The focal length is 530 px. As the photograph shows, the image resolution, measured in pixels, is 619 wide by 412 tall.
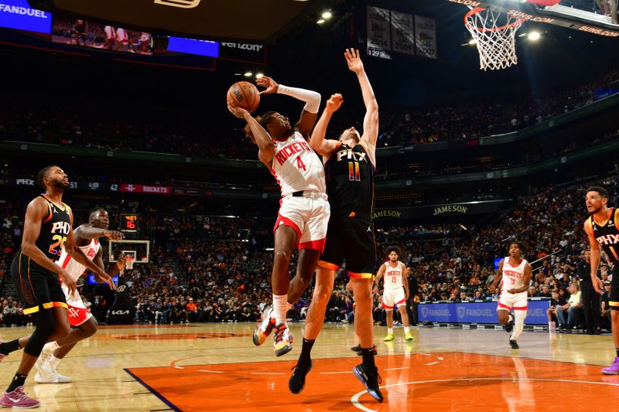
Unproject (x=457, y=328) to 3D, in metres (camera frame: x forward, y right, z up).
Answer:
(17.20, 4.83, -3.98)

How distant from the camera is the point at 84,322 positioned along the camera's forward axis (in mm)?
6145

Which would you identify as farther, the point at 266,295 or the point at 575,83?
the point at 575,83

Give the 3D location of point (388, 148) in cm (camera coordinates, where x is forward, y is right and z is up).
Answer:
(3734, 555, 410)

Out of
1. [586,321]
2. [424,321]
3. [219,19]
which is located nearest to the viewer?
[219,19]

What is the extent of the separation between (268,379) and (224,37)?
371 centimetres

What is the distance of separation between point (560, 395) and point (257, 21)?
4.32 meters

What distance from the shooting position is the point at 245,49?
26812mm

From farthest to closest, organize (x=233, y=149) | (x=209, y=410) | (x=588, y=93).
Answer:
(x=233, y=149) → (x=588, y=93) → (x=209, y=410)

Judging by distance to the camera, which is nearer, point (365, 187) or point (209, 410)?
point (209, 410)

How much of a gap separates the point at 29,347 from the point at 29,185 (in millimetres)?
30924

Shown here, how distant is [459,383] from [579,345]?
5538mm

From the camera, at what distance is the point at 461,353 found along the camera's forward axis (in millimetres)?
8461

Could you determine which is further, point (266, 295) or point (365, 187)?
point (266, 295)

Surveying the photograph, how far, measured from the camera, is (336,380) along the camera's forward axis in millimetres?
5719

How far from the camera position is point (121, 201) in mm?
37969

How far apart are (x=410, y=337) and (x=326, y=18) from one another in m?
19.2

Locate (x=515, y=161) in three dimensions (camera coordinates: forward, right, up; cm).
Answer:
(3734, 1458, 317)

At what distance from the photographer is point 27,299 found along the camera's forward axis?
16.3ft

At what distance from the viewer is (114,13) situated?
4.76m

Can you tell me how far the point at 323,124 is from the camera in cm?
493

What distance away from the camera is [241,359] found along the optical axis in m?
8.24

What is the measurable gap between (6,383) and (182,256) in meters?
27.4
